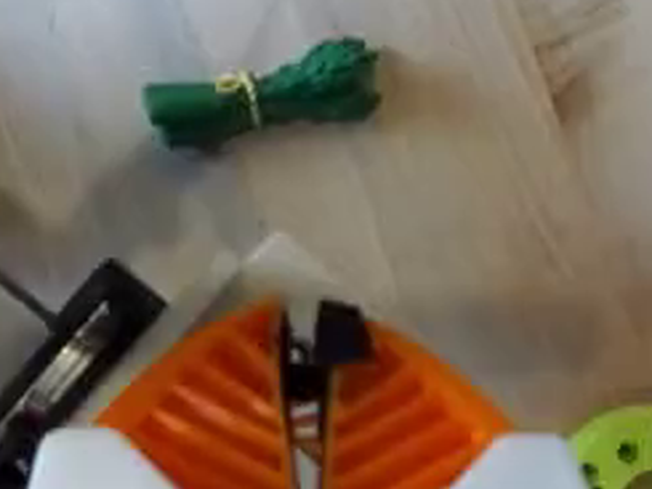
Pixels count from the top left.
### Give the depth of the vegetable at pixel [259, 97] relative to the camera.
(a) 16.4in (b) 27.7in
a

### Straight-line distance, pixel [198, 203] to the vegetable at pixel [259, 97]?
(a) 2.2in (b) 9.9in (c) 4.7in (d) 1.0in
a

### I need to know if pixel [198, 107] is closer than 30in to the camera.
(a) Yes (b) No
a

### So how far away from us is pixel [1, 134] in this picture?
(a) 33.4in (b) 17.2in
b

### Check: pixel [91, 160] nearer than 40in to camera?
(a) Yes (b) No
a

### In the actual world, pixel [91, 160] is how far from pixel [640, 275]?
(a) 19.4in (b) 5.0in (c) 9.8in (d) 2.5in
c

